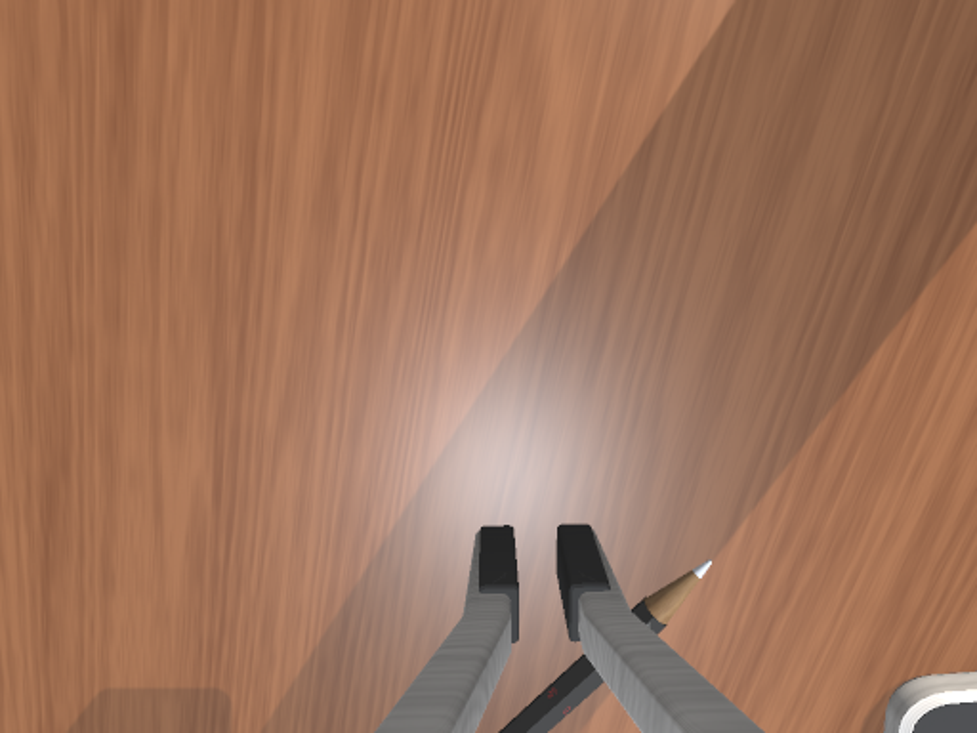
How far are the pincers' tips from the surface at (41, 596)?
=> about 13.0cm
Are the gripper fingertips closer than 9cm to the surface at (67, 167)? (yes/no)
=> no
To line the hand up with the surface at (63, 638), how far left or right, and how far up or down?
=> 12.5cm to the left; 3.2cm down
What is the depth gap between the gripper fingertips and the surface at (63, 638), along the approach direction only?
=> about 0.7cm
